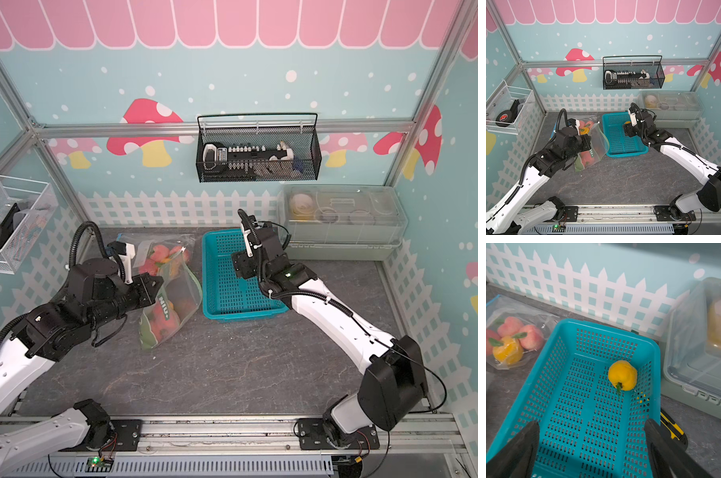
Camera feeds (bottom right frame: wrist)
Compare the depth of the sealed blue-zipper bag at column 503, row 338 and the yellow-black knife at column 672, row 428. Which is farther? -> The sealed blue-zipper bag
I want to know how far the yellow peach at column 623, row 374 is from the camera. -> Around 32.4 centimetres
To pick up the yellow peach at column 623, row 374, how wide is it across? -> Around 6.9 centimetres
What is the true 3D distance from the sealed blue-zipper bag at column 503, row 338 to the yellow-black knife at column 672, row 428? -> Around 48.8 centimetres
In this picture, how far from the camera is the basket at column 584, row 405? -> Around 34.5 centimetres
